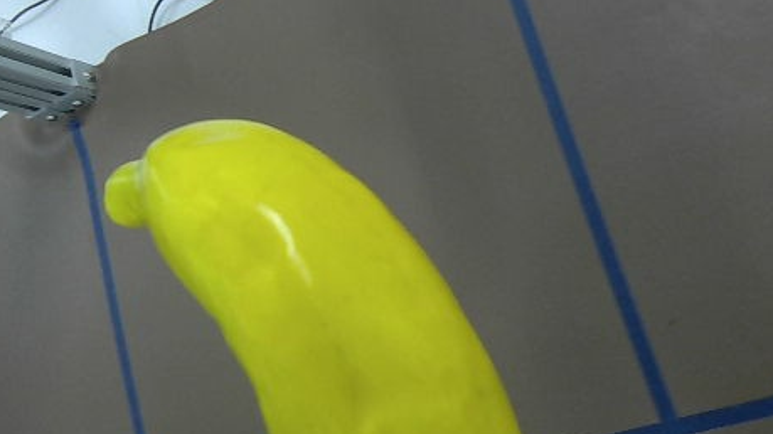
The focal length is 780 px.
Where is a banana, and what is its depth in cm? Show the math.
Pixel: (391, 423)
Edges: (265, 419), (459, 307)
Span in the image = sqrt((459 - 265)**2 + (419 - 307)**2) = 224 px
True span ~ 3.9 cm
Depth = focal length * true span / span in the image = 780 * 3.9 / 224 = 13.6 cm
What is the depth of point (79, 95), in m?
0.669
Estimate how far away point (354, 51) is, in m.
0.571
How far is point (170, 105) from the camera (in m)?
0.644
